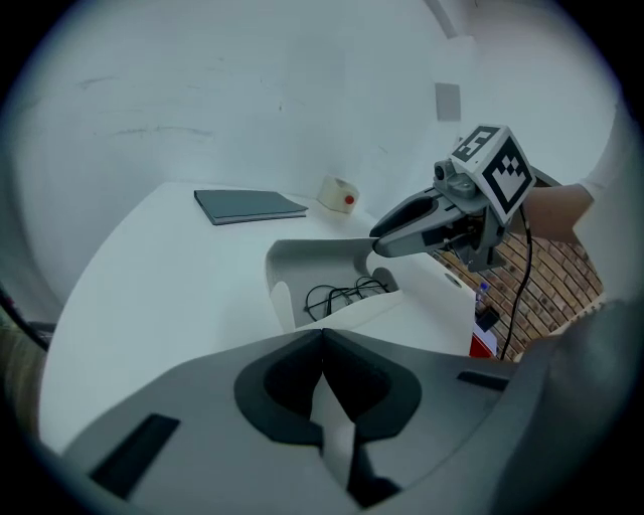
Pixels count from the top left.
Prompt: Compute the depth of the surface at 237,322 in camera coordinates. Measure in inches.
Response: roughly 4.7 inches

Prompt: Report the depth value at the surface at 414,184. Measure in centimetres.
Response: roughly 85.1 centimetres

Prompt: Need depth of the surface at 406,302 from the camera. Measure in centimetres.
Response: roughly 22.7 centimetres

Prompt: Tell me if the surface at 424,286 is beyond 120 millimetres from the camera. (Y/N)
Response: Y

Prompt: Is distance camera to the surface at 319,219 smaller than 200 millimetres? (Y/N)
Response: N

